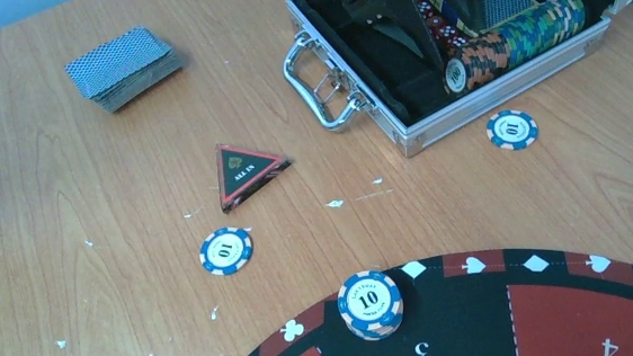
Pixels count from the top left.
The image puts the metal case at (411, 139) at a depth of 34 cm.
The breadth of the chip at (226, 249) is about 4 cm.
